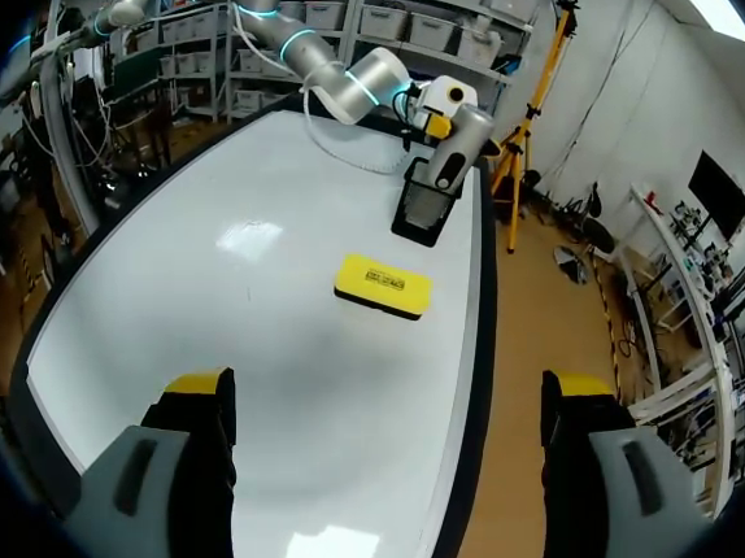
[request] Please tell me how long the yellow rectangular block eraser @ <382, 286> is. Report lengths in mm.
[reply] Approximately 108 mm.
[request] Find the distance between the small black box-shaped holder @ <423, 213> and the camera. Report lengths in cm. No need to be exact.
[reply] 37 cm, roughly.
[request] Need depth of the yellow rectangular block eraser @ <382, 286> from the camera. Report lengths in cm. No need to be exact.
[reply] I'd estimate 31 cm.
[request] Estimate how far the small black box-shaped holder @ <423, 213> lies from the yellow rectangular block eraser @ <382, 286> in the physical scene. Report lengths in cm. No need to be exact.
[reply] It's about 13 cm.
